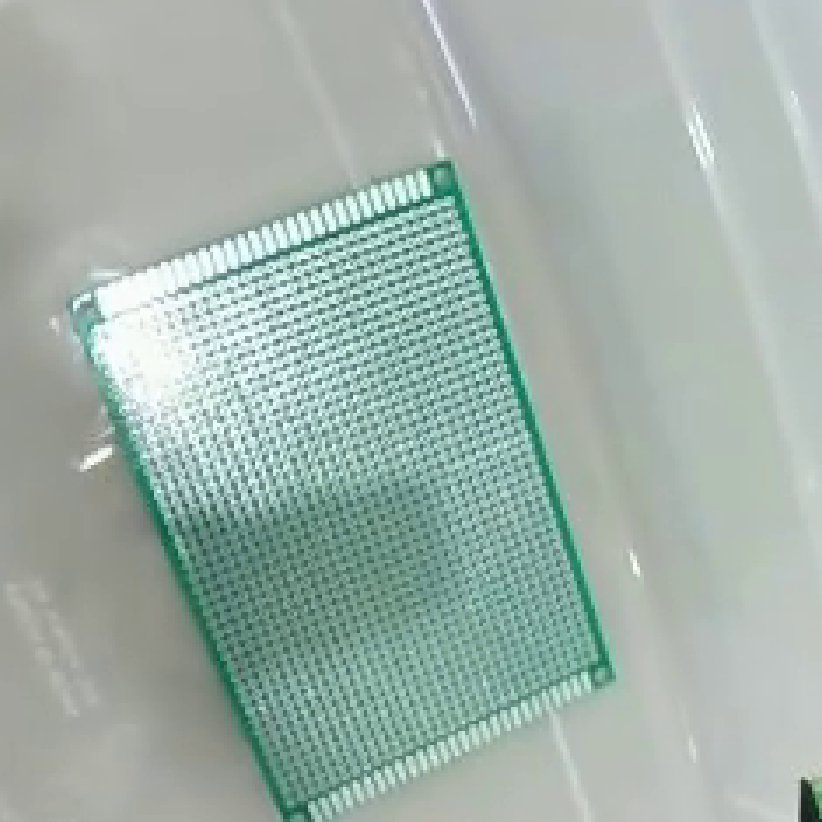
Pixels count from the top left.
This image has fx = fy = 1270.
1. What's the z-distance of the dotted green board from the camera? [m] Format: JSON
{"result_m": 0.237}
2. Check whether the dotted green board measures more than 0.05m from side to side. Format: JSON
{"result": true}
